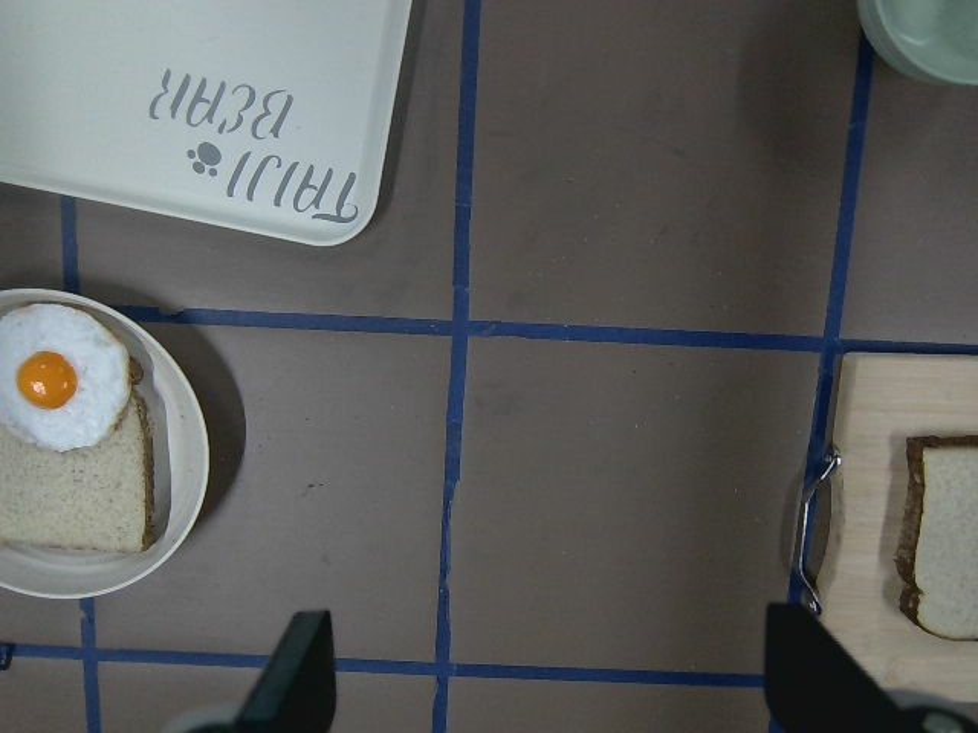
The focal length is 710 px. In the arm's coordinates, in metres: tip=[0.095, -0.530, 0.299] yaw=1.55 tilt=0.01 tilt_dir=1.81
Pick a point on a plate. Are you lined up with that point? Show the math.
Plate: at (35, 571)
Where the gripper would land: (509, 405)
Error right in the picture ≈ -0.311 m
Error up in the picture ≈ -0.099 m
Picture right, in the arm's axes = (cos(yaw), sin(yaw)) = (cos(1.55), sin(1.55)) = (0.021, 1.000)
Picture up, in the arm's axes = (-sin(yaw), cos(yaw)) = (-1.000, 0.021)
Move = error right × picture right + error up × picture up = -0.311 × (0.021, 1.000) + (-0.099) × (-1.000, 0.021) = (0.092, -0.313) m
Goal = tip + move = (0.095, -0.530) + (0.092, -0.313) = (0.187, -0.843) m
Length of the move = √(0.092² + (-0.313)²) = 0.326 m
Lined up (within 0.02 m)? 0.326 ≥ 0.02, so no
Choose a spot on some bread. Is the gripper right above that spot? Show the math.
Bread: at (939, 538)
Where the gripper would land: (509, 405)
Error right in the picture ≈ 0.268 m
Error up in the picture ≈ -0.089 m
Picture right, in the arm's axes = (cos(yaw), sin(yaw)) = (cos(1.55), sin(1.55)) = (0.021, 1.000)
Picture up, in the arm's axes = (-sin(yaw), cos(yaw)) = (-1.000, 0.021)
Move = error right × picture right + error up × picture up = 0.268 × (0.021, 1.000) + (-0.089) × (-1.000, 0.021) = (0.095, 0.266) m
Goal = tip + move = (0.095, -0.530) + (0.095, 0.266) = (0.190, -0.264) m
Length of the move = √(0.095² + 0.266²) = 0.282 m
Lined up (within 0.02 m)? 0.282 ≥ 0.02, so no
